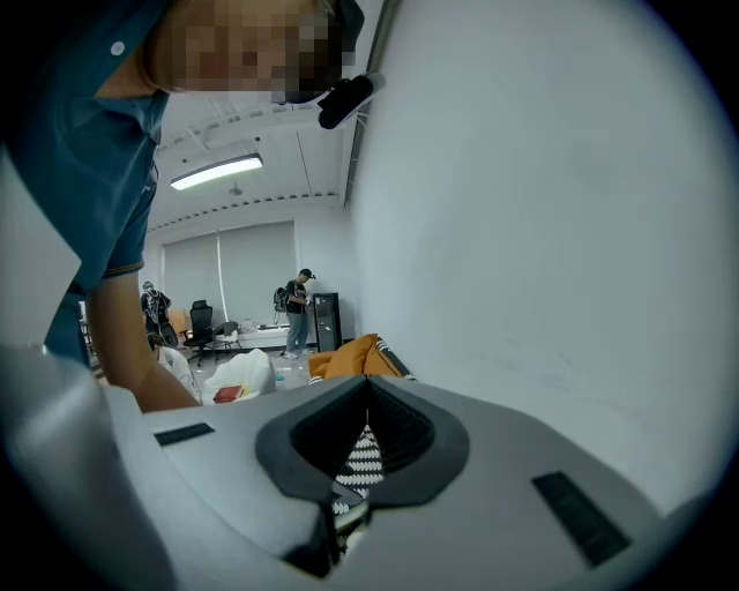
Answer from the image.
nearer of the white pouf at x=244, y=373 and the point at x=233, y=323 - The white pouf at x=244, y=373.
